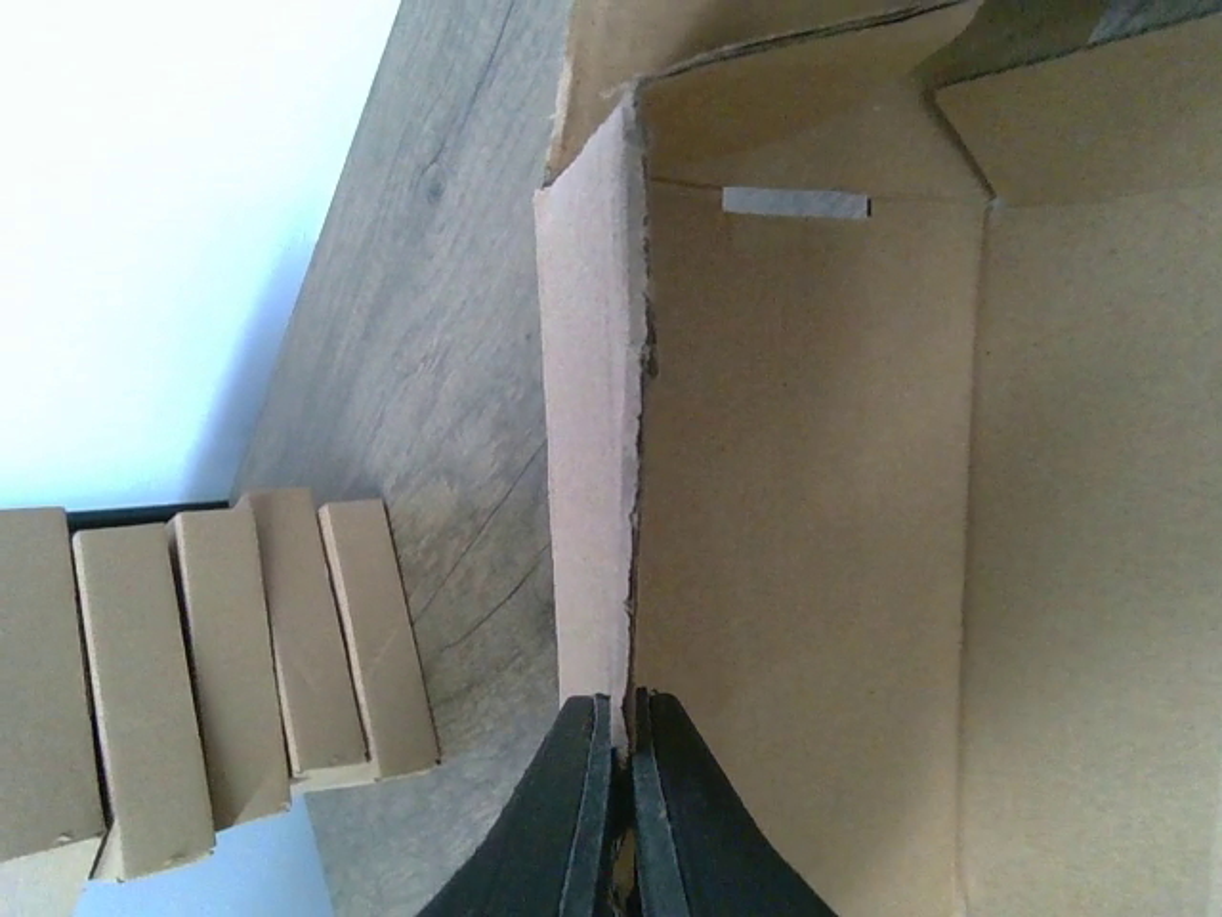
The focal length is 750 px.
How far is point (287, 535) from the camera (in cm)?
35.0
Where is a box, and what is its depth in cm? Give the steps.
Pixel: (214, 545)
Edge pixels: (209, 510), (257, 818)
Apparent size = sqrt((257 - 209)^2 + (818 - 510)^2) = 312 px
Physical size ≈ 13.0 cm
Depth = focal length * physical size / apparent size = 750 * 13.0 / 312 = 31.2 cm
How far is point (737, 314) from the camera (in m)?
0.134
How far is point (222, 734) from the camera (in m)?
0.301
